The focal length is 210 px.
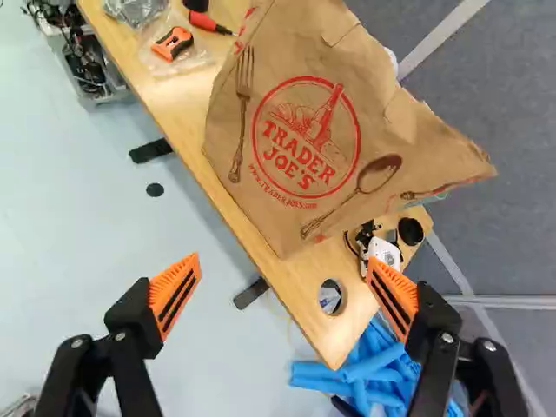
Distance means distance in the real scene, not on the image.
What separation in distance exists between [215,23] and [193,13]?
0.181 ft

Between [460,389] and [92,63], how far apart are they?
2.493 metres

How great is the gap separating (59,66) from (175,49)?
3.526 feet

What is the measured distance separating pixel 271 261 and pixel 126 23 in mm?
603

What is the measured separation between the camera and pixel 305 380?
3.414ft

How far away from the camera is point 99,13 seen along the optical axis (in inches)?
16.50

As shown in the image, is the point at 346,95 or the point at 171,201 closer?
the point at 346,95

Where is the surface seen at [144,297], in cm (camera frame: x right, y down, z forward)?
(-8.5, 4.9, 12.6)

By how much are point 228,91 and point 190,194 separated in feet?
2.866

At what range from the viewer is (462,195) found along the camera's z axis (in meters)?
0.669

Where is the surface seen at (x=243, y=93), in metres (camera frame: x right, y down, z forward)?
(-0.064, -0.189, 0.316)

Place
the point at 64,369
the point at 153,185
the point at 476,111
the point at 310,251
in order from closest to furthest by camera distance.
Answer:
the point at 64,369 → the point at 310,251 → the point at 476,111 → the point at 153,185

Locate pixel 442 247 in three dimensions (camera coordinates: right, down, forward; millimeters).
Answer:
(620, 118, 814)

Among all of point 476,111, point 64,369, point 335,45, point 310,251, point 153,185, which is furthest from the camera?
point 153,185

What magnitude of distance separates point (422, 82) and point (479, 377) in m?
0.740

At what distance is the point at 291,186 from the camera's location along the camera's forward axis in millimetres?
372

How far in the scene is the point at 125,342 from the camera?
0.331ft

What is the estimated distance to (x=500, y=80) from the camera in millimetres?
481

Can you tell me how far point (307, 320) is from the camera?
436 mm

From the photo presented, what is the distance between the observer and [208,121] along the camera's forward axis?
14.43 inches

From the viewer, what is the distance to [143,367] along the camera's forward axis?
3.60 inches

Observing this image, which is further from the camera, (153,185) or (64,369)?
(153,185)

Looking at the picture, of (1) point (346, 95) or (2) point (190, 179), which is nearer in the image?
(1) point (346, 95)
